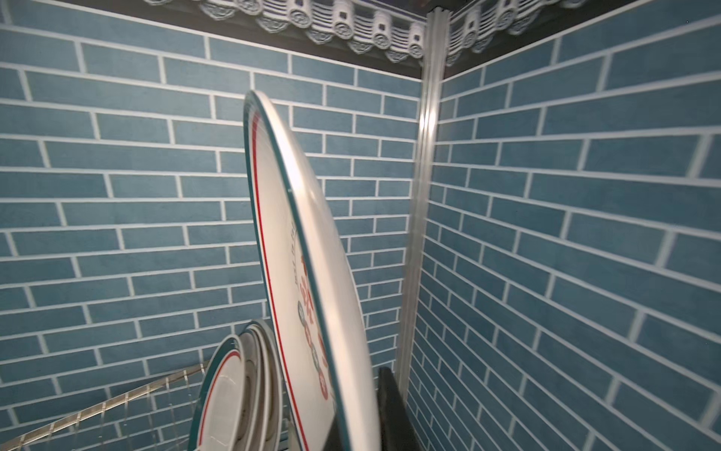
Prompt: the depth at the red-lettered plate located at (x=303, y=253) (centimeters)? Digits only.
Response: 6

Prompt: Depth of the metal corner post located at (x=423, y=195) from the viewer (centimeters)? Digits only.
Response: 61

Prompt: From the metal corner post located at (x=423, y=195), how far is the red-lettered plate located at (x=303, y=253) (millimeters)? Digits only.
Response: 574

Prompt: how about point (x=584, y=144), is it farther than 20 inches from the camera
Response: No.

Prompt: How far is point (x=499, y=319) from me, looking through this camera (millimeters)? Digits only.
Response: 442

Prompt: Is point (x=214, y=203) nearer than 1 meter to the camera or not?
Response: Yes.

